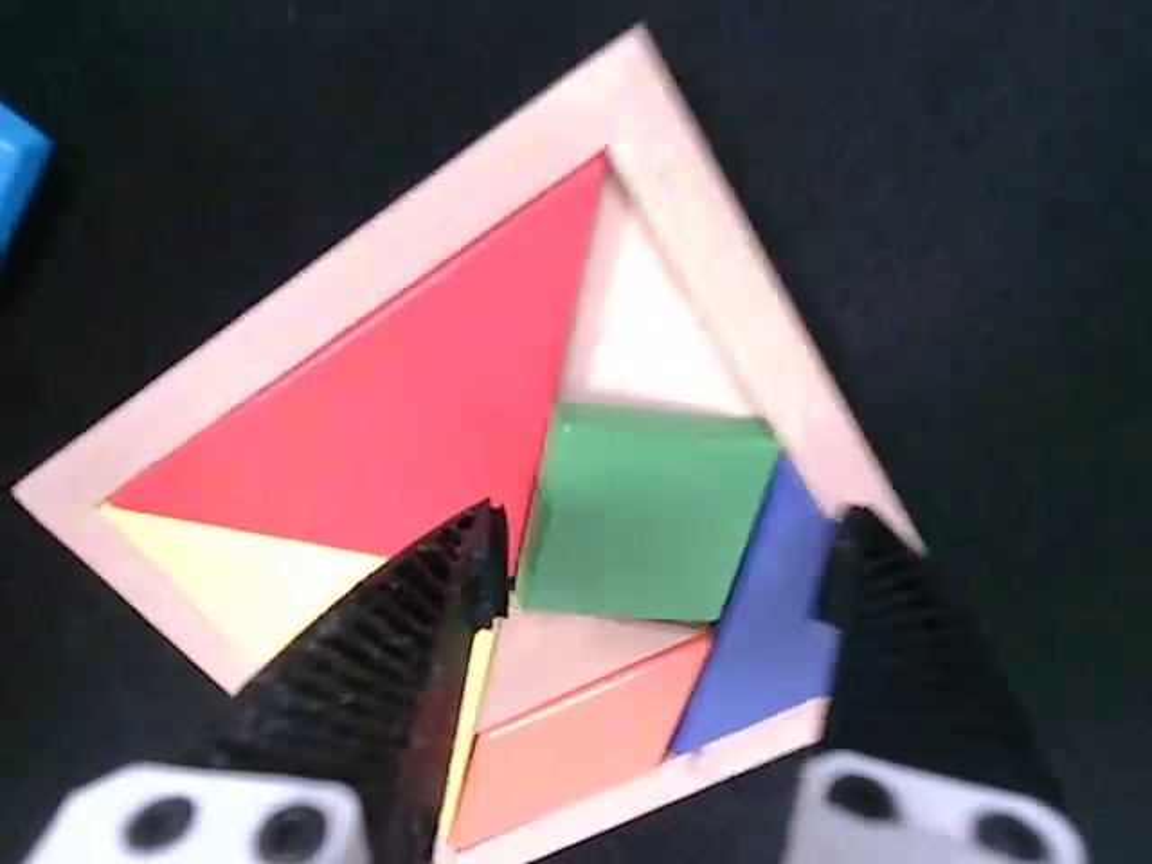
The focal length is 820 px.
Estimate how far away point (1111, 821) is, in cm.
18.1
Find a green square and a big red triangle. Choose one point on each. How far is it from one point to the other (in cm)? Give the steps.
Green square: at (641, 513), depth ~ 13.7 cm
Big red triangle: at (398, 404), depth ~ 13.3 cm
Gap in the image plane ~ 4.4 cm
Depth gap = 13.7 - 13.3 = 0.4 cm
Total distance = sqrt(gap in the image plane**2 + depth gap**2) = sqrt(4.4**2 + 0.4**2) = 4.4 cm
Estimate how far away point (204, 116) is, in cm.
12.1
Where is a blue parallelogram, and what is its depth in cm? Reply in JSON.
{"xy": [764, 621], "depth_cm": 15.1}
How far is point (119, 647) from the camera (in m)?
0.161
